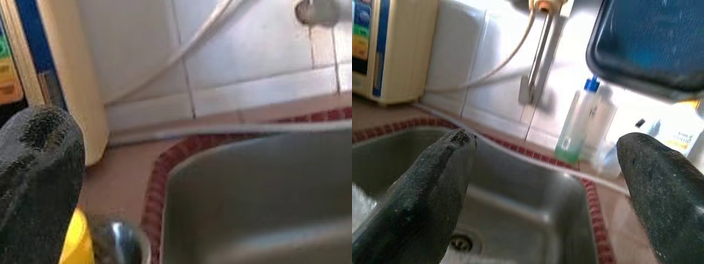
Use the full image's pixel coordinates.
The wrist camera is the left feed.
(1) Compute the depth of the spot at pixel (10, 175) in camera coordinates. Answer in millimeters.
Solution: 75 millimeters.
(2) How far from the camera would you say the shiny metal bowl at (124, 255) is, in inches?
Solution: 11.5 inches.
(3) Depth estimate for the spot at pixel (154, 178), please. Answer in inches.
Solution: 18.1 inches.
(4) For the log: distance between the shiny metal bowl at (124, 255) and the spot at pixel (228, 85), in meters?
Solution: 0.353 meters.
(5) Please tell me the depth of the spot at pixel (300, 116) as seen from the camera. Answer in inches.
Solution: 21.6 inches.
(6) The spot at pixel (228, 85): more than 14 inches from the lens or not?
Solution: Yes.
